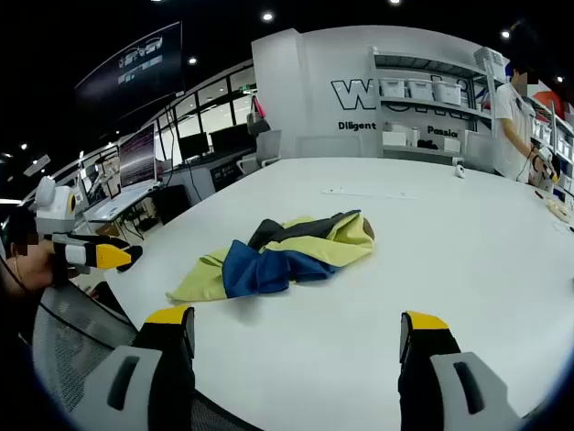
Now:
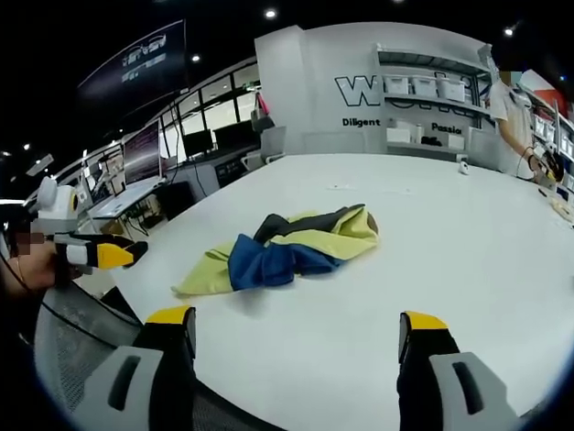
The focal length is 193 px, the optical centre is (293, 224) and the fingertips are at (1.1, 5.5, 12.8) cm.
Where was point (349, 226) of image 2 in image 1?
[344, 231]
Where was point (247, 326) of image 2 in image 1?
[242, 332]
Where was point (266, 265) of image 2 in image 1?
[260, 272]
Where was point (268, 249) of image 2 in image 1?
[263, 256]
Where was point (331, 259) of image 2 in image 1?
[327, 266]
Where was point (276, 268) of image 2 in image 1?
[270, 275]
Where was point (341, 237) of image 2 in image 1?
[337, 244]
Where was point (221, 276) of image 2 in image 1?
[215, 282]
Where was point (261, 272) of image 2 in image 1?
[255, 279]
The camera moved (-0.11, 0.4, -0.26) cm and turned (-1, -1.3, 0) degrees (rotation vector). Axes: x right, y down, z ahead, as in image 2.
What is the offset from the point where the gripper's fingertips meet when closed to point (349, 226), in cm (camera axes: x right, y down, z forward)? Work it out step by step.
In image 1: (344, 231)
Lens distortion: small
Without the rotation = (344, 231) rotated by (1, 1.3, 0) degrees = (349, 228)
Shift in y = 228 - 226 = 2 px, too small to triangulate
Estimated depth ≈ 32.8 cm
Right of the camera ≈ 9.7 cm
Down from the camera ≈ 0.4 cm
Offset = (right, down, depth) - fingertips = (9.7, 0.4, 32.8) - (1.1, 5.5, 12.8) = (8.6, -5.1, 20.0) cm
Would closing now pinch that exact spot? no
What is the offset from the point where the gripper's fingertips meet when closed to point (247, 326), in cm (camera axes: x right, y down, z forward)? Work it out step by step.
In image 1: (242, 332)
Lens distortion: too large to triangulate
Estimated depth ≈ 21.7 cm
Right of the camera ≈ -5.9 cm
Down from the camera ≈ 13.0 cm
Offset = (right, down, depth) - fingertips = (-5.9, 13.0, 21.7) - (1.1, 5.5, 12.8) = (-7.0, 7.5, 8.9) cm
Would closing now pinch that exact spot? no
